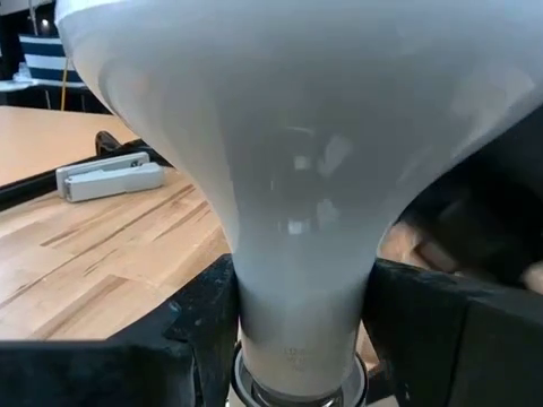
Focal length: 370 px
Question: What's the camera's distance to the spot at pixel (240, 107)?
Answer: Roughly 5.4 centimetres.

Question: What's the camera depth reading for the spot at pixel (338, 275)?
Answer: Roughly 8.1 centimetres.

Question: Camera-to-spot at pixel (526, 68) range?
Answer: Roughly 5.2 centimetres.

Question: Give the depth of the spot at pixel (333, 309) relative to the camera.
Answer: Roughly 8.6 centimetres.

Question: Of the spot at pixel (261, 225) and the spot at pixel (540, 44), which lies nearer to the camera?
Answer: The spot at pixel (540, 44).

